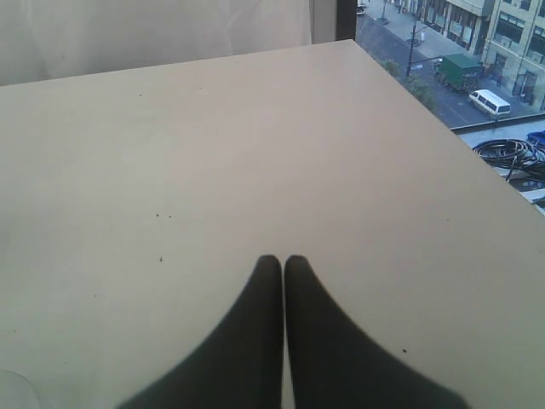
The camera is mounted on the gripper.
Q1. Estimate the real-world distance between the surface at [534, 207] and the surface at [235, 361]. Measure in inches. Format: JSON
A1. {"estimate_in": 16.4}

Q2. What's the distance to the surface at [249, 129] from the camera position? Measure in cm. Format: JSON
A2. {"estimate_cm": 53.8}

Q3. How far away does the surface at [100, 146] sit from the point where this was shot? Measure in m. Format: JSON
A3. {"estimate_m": 0.516}

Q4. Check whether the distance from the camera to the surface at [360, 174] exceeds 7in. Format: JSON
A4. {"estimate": true}

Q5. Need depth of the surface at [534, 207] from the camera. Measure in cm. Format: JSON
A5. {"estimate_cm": 39.9}

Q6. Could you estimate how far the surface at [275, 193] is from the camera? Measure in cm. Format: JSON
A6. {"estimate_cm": 42.9}

